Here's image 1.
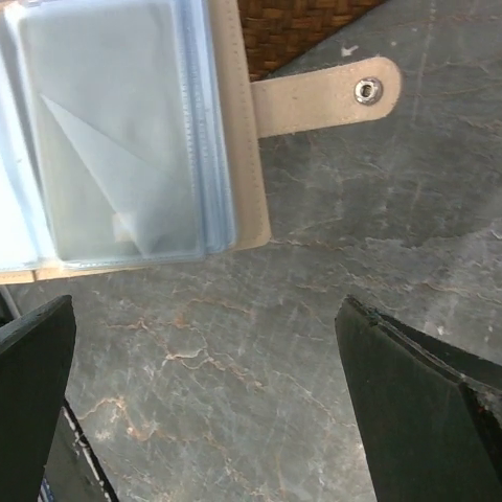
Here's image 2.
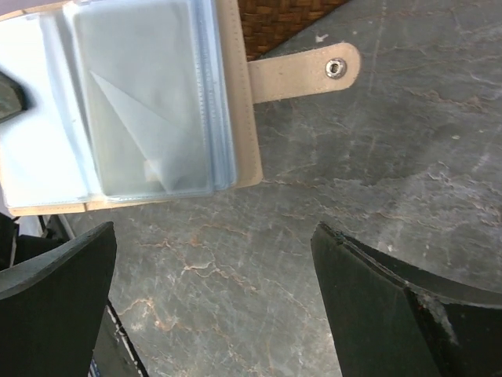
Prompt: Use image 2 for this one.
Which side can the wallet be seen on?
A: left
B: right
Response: A

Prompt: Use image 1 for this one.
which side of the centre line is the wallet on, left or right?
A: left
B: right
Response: A

